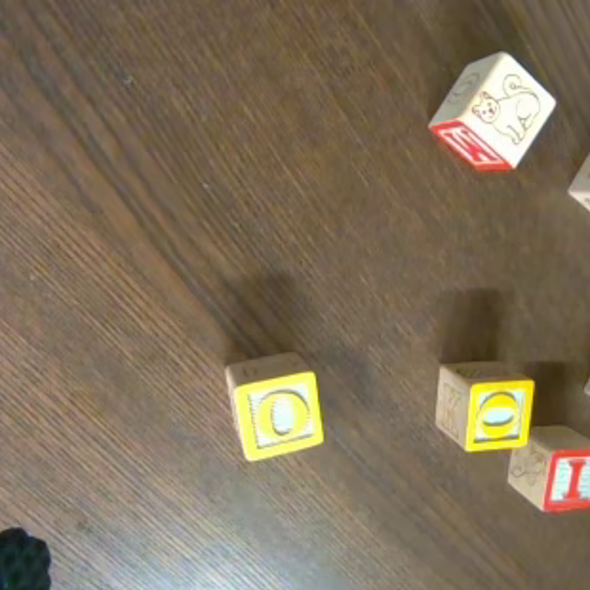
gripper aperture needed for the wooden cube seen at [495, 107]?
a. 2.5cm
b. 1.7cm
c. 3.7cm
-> c. 3.7cm
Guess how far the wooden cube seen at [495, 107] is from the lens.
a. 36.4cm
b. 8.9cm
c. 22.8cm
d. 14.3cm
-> c. 22.8cm
